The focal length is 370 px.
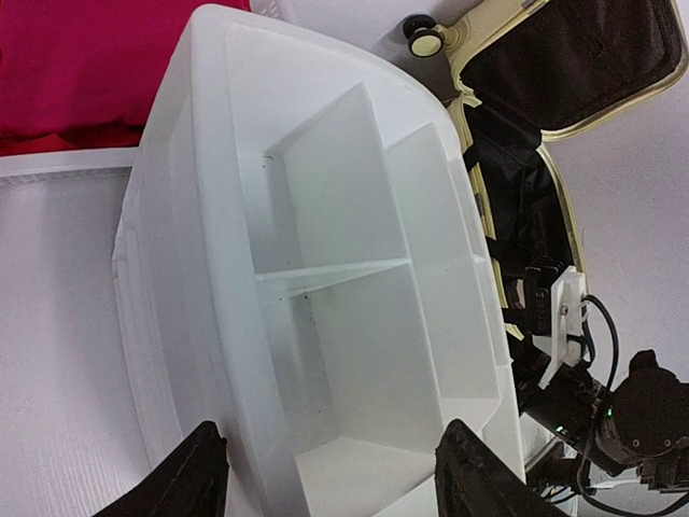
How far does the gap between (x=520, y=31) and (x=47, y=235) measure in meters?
0.596

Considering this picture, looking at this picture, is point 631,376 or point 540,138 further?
point 540,138

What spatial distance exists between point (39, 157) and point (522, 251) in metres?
0.763

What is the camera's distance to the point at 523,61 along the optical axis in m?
0.466

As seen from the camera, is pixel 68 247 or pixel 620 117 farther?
pixel 620 117

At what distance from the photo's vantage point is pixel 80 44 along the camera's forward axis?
0.198 metres

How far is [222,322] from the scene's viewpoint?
6.9cm

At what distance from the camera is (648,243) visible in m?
0.605

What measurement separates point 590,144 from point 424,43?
53.9 cm

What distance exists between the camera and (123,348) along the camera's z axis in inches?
10.02

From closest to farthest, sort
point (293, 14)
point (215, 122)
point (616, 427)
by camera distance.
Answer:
point (215, 122) < point (616, 427) < point (293, 14)

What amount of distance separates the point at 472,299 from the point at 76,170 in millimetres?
234

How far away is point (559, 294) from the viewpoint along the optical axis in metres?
0.227

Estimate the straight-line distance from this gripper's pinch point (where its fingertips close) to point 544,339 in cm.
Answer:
22.3

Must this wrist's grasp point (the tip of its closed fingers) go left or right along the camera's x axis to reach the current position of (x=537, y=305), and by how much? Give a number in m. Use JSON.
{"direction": "right", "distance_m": 0.148}

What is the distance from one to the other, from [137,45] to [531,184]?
773 millimetres

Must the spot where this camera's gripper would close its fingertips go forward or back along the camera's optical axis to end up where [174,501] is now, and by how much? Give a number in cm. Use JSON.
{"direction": "back", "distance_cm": 3.3}

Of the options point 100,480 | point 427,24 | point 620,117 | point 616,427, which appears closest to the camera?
point 616,427

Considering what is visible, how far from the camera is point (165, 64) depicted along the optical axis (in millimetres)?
237

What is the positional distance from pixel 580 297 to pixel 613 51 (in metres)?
0.482

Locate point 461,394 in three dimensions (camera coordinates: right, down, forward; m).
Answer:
(0.060, 0.067, 0.159)

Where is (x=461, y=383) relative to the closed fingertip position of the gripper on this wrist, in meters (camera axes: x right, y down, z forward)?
(0.060, 0.009, 0.066)

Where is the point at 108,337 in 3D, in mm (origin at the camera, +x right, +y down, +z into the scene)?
(-186, 69, 256)

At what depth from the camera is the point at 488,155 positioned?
64.5cm

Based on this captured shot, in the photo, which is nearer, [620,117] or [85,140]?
[85,140]

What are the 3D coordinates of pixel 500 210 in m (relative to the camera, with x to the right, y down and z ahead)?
(0.317, -0.082, 0.660)

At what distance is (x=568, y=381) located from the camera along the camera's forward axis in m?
0.240
